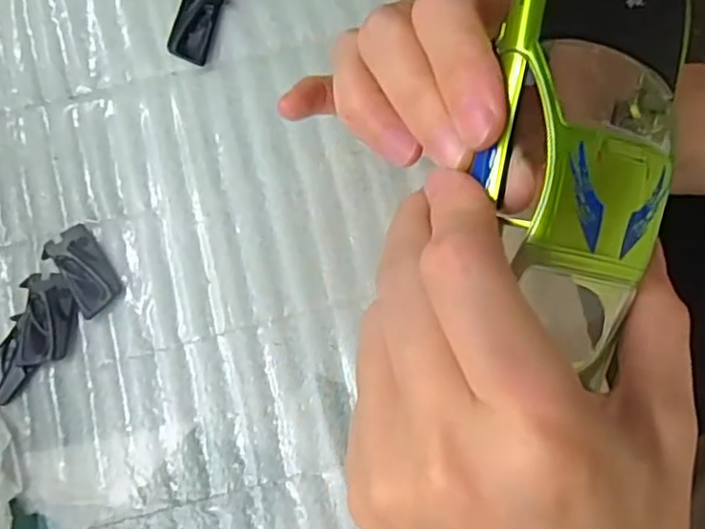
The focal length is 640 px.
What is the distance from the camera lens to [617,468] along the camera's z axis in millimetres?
121

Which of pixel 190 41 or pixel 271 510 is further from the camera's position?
pixel 190 41

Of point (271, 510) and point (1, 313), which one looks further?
point (1, 313)

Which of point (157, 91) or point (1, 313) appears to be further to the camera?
point (157, 91)

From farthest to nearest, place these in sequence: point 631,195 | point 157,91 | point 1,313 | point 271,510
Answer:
point 157,91 → point 1,313 → point 271,510 → point 631,195

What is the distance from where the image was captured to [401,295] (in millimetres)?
137

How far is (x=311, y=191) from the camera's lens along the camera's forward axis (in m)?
0.243

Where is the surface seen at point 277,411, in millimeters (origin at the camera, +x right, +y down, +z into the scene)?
(-26, 51, 220)

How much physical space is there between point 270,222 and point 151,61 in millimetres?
86

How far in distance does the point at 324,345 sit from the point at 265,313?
0.025 meters

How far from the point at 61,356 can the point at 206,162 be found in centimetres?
8.8

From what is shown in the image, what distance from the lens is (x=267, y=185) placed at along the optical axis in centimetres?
24.3

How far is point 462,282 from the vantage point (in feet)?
0.400

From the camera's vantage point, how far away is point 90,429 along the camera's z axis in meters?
0.223

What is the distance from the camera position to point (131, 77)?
262mm

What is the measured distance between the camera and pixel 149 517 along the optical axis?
21.3cm

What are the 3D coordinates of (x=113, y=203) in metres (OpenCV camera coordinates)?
(-0.090, -0.023, 0.246)

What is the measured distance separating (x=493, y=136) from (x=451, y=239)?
35 mm

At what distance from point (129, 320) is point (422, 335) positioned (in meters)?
0.139

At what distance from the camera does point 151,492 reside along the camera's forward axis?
215 millimetres

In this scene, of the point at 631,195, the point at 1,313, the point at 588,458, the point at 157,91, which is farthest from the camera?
the point at 157,91

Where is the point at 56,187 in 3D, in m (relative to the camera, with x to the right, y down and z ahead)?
(-0.113, -0.029, 0.248)

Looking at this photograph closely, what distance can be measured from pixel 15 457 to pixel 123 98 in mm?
140
